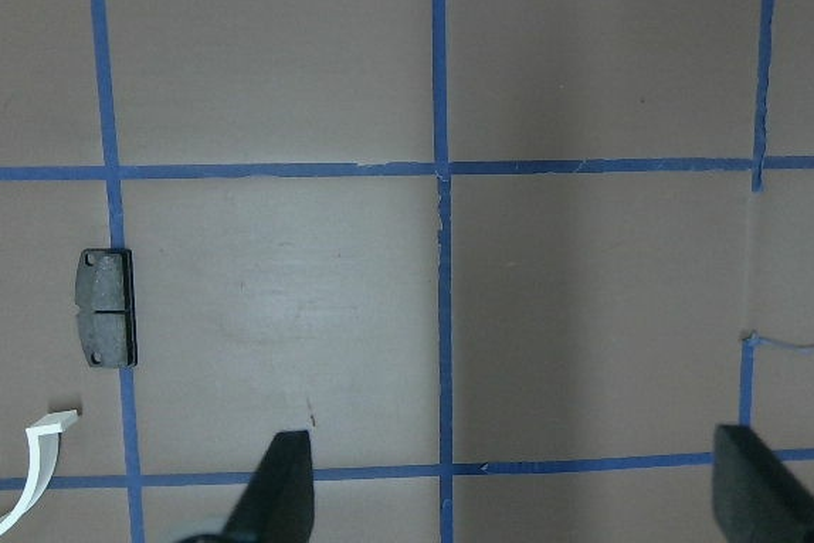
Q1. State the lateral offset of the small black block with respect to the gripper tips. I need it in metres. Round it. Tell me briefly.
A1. Roughly 0.27 m to the left.

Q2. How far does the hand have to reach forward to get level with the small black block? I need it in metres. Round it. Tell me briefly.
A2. Still 0.31 m.

